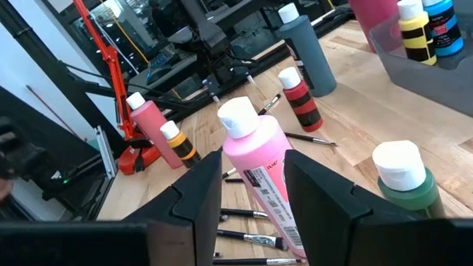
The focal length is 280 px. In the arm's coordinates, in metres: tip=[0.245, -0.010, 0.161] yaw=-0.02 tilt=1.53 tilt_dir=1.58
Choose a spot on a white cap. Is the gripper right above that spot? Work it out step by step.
White cap: at (395, 155)
Going straight down, the gripper lands: below the picture
Offset right in the picture ≈ 0.064 m
Offset up in the picture ≈ 0.057 m
Picture right, in the arm's axes = (cos(yaw), sin(yaw)) = (cos(-0.02), sin(-0.02)) = (1.000, -0.020)
Picture up, in the arm's axes = (-sin(yaw), cos(yaw)) = (0.020, 1.000)
Move = offset right · picture right + offset up · picture up = 0.064 · (1.000, -0.020) + 0.057 · (0.020, 1.000) = (0.065, 0.056) m
Target = tip + move = (0.245, -0.010) + (0.065, 0.056) = (0.310, 0.046) m
Length of the move = √(0.065² + 0.056²) = 0.086 m
Lined up (within 0.02 m)? 0.086 ≥ 0.02, so no
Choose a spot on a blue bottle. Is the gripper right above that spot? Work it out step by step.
Blue bottle: at (448, 41)
Going straight down, the gripper lands: below the picture
Offset right in the picture ≈ 0.254 m
Offset up in the picture ≈ 0.303 m
Picture right, in the arm's axes = (cos(yaw), sin(yaw)) = (cos(-0.02), sin(-0.02)) = (1.000, -0.020)
Picture up, in the arm's axes = (-sin(yaw), cos(yaw)) = (0.020, 1.000)
Move = offset right · picture right + offset up · picture up = 0.254 · (1.000, -0.020) + 0.303 · (0.020, 1.000) = (0.260, 0.298) m
Target = tip + move = (0.245, -0.010) + (0.260, 0.298) = (0.505, 0.288) m
Length of the move = √(0.260² + 0.298²) = 0.395 m
Lined up (within 0.02 m)? 0.395 ≥ 0.02, so no
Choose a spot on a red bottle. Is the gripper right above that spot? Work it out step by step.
Red bottle: at (295, 87)
Going straight down, the gripper lands: below the picture
Offset right in the picture ≈ 0.037 m
Offset up in the picture ≈ 0.284 m
Picture right, in the arm's axes = (cos(yaw), sin(yaw)) = (cos(-0.02), sin(-0.02)) = (1.000, -0.020)
Picture up, in the arm's axes = (-sin(yaw), cos(yaw)) = (0.020, 1.000)
Move = offset right · picture right + offset up · picture up = 0.037 · (1.000, -0.020) + 0.284 · (0.020, 1.000) = (0.043, 0.283) m
Target = tip + move = (0.245, -0.010) + (0.043, 0.283) = (0.288, 0.273) m
Length of the move = √(0.043² + 0.283²) = 0.286 m
Lined up (within 0.02 m)? 0.286 ≥ 0.02, so no
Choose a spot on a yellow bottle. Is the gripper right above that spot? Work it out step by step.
Yellow bottle: at (418, 41)
Going straight down, the gripper lands: below the picture
Offset right in the picture ≈ 0.219 m
Offset up in the picture ≈ 0.306 m
Picture right, in the arm's axes = (cos(yaw), sin(yaw)) = (cos(-0.02), sin(-0.02)) = (1.000, -0.020)
Picture up, in the arm's axes = (-sin(yaw), cos(yaw)) = (0.020, 1.000)
Move = offset right · picture right + offset up · picture up = 0.219 · (1.000, -0.020) + 0.306 · (0.020, 1.000) = (0.225, 0.302) m
Target = tip + move = (0.245, -0.010) + (0.225, 0.302) = (0.470, 0.292) m
Length of the move = √(0.225² + 0.302²) = 0.377 m
Lined up (within 0.02 m)? 0.377 ≥ 0.02, so no
